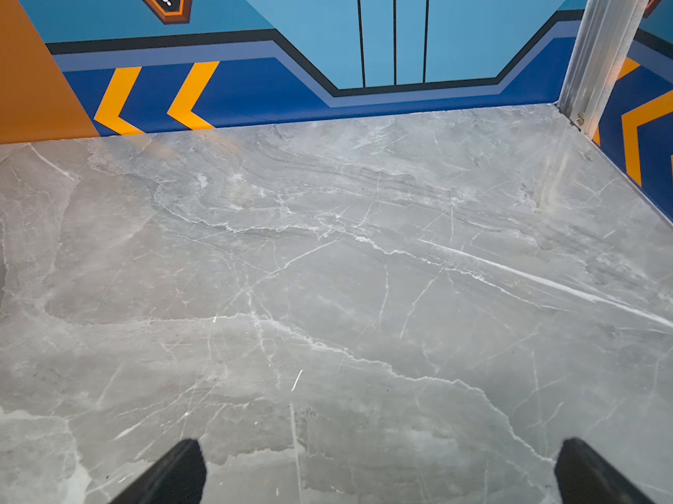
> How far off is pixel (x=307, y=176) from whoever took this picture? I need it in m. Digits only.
0.331
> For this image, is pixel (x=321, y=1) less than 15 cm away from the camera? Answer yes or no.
no
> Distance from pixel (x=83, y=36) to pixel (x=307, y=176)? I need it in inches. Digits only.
10.6
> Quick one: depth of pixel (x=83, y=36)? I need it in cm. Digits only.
39.4
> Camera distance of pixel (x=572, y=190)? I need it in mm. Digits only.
275
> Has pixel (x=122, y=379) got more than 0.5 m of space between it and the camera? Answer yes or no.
no
